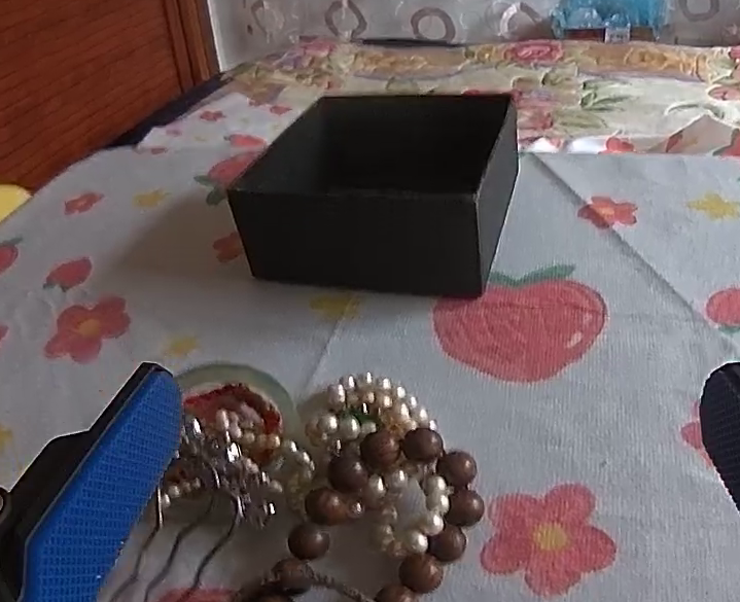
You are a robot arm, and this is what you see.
Query: Which lies at a shorter distance from the camera: the point at <535, 472> or the point at <469, 182>?
Result: point at <535, 472>
Query: Would you say the point at <180, 450> sits under 40 centimetres away from the camera?
Result: yes
Query: what's the real distance the point at <231, 26> to the point at <586, 104>
[centimetres] Roughly is fine. Number only.
Result: 166
Query: how far away is the point at <4, 387> from the camera in this shot
[centimetres] Roughly is fine. Number only.
Result: 29
